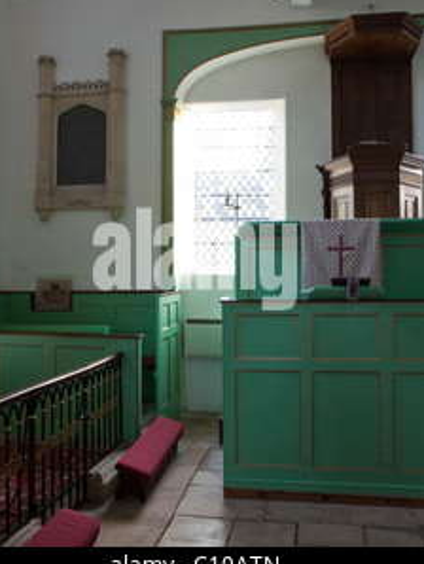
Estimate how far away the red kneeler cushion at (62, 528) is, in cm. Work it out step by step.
Opposite edges: (32, 535), (99, 535)
True size ≈ 30.4 cm
Apparent size = 99 - 32 = 67 px
Focal length ≈ 570 px
Distance = focal length × true size / apparent size = 570 × 30.4 / 67 = 258.6 cm
